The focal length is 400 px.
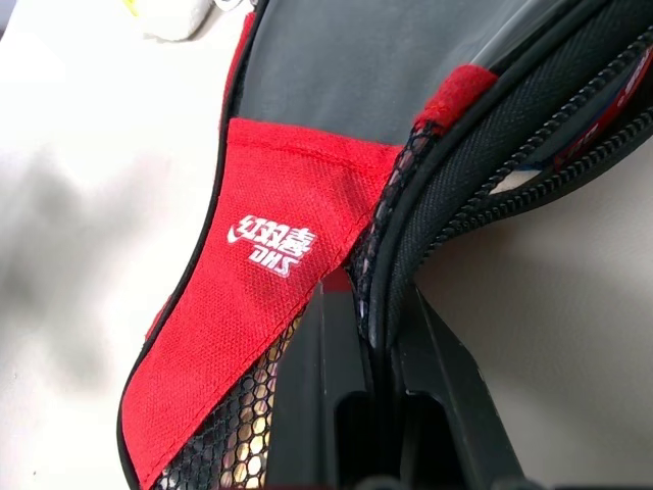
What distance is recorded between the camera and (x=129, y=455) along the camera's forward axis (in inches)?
5.09

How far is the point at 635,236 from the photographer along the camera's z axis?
98mm

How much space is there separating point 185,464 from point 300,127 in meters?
0.105

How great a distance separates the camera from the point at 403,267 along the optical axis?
0.224 ft

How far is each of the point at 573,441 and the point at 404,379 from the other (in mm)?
61

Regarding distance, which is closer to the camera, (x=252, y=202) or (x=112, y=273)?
(x=252, y=202)

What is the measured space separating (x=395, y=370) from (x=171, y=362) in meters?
0.086

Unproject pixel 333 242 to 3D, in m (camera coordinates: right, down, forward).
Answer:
(0.003, -0.001, 0.105)

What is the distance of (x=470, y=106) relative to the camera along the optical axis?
0.065m

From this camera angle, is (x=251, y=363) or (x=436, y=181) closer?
(x=436, y=181)

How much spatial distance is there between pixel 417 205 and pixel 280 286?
0.180 feet

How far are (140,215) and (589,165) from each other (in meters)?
0.211

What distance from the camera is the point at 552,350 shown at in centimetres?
9.9

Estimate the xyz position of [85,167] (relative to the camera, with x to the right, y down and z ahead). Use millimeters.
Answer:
(-167, -55, 282)

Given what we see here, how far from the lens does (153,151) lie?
0.783 feet

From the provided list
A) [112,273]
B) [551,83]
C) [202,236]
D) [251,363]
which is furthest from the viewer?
[112,273]

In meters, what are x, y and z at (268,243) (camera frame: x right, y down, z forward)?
(-0.015, -0.001, 0.118)

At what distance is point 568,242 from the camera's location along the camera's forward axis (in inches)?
4.08

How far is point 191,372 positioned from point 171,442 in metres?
0.019

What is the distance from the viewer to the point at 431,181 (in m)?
0.066

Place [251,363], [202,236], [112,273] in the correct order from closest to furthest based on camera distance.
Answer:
[251,363] → [202,236] → [112,273]

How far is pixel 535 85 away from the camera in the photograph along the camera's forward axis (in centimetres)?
6.2

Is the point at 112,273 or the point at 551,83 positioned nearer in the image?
the point at 551,83
